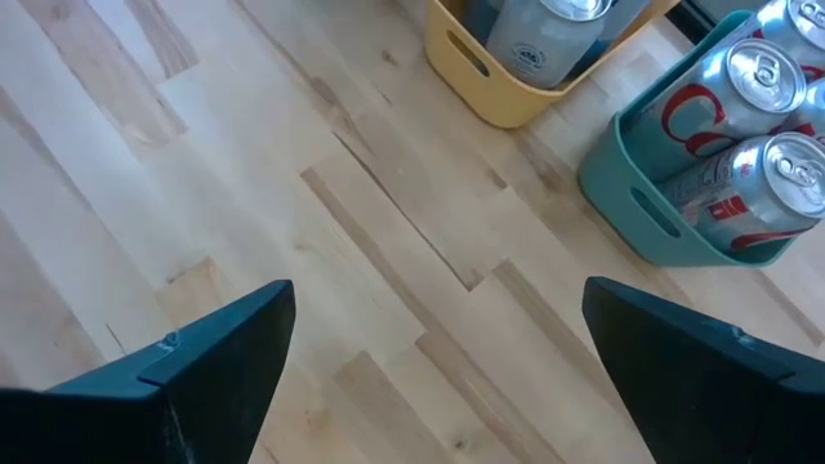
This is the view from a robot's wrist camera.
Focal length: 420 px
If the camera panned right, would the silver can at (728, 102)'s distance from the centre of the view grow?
no
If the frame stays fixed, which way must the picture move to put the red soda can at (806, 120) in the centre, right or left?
left
